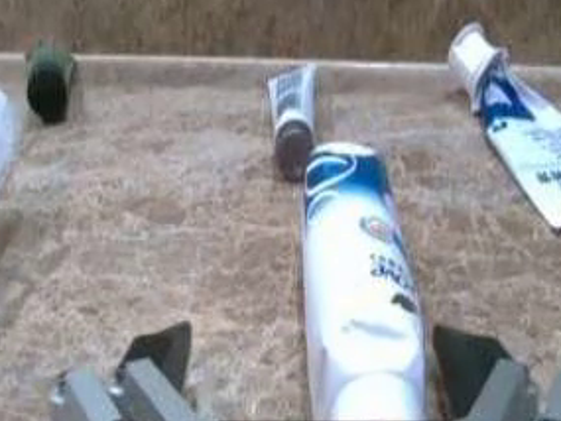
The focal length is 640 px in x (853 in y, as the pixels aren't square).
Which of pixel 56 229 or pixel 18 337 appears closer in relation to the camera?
pixel 18 337

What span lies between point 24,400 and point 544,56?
1.262 feet

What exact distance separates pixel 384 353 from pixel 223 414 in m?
0.06

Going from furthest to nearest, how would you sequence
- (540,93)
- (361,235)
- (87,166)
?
(540,93), (87,166), (361,235)

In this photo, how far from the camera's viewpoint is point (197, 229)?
0.997 ft

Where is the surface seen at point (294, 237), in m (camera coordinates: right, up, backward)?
(0.006, -0.009, -0.297)

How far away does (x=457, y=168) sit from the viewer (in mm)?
347

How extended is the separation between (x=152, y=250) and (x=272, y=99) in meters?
0.13

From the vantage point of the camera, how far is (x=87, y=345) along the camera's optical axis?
0.24m

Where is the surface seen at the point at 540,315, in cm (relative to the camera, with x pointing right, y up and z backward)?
(10.1, -3.0, -25.2)

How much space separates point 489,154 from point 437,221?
0.07 metres

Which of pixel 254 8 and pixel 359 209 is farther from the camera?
pixel 254 8

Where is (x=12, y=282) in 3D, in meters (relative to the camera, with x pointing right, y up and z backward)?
(-0.113, -0.022, -0.273)

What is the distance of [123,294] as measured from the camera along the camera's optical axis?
266 mm

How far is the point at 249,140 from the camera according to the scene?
0.38 m

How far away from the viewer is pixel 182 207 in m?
0.32

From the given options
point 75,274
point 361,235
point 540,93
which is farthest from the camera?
point 540,93

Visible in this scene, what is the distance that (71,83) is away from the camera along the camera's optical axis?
0.45 m

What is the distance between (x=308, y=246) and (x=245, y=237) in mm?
69

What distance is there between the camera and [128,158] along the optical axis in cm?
36.1

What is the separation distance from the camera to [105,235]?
301mm

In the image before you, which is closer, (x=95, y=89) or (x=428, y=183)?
(x=428, y=183)

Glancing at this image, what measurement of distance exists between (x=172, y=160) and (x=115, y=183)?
0.04m
